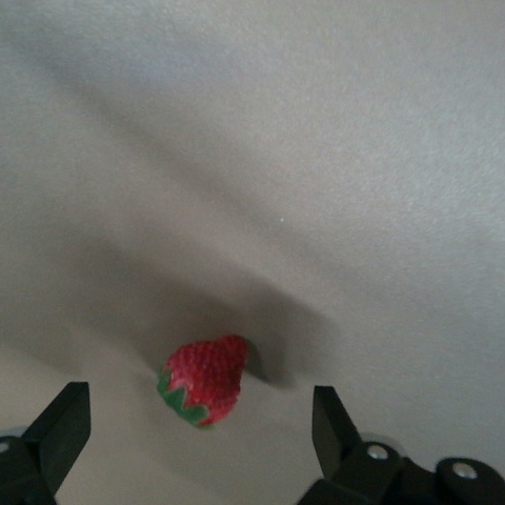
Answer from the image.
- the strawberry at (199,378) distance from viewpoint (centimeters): 14.8
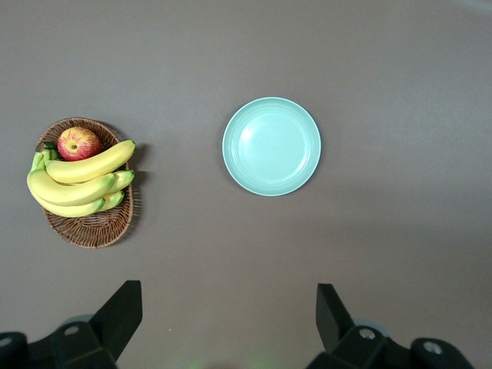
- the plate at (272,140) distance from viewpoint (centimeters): 62.0
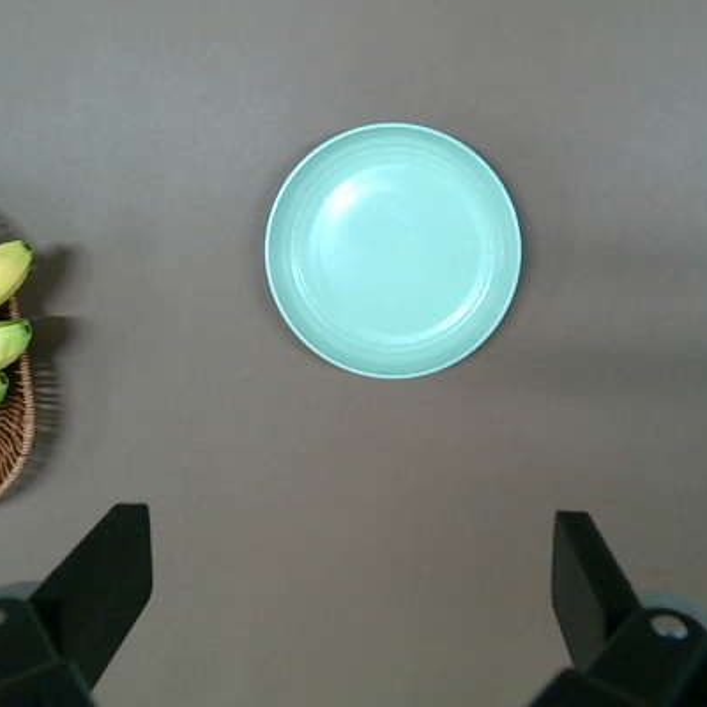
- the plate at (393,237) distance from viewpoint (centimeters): 55.0
